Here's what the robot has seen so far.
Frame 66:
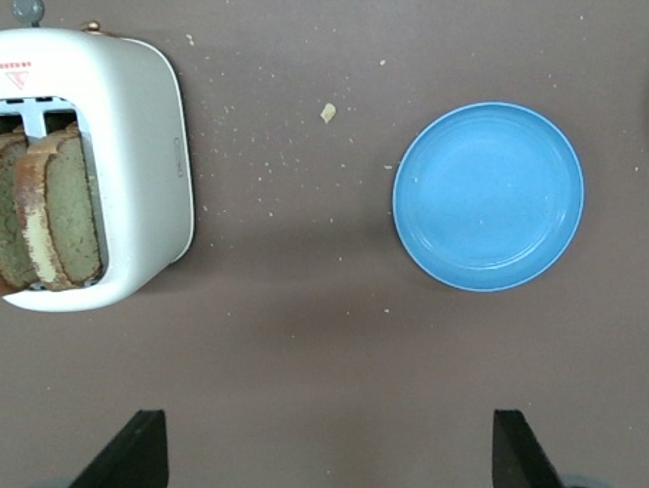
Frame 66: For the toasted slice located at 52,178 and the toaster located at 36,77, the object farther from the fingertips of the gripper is the toaster.
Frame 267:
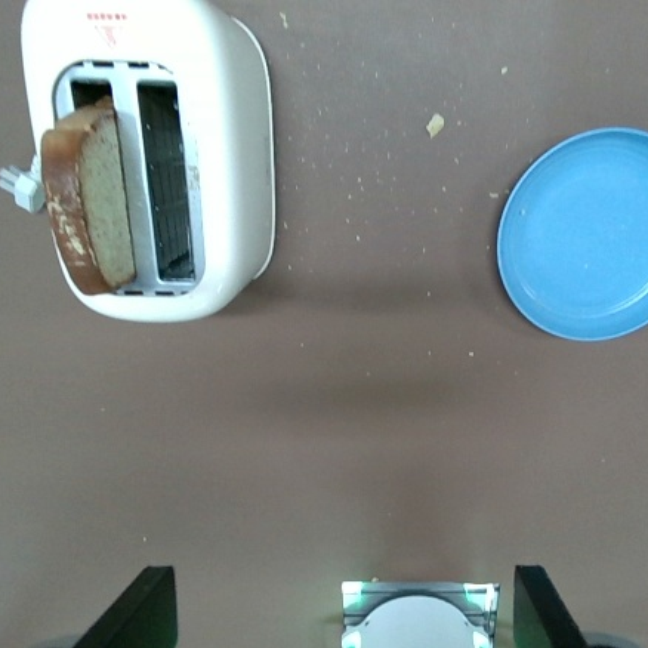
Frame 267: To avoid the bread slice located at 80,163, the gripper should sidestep right.
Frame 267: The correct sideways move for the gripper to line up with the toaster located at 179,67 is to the left.
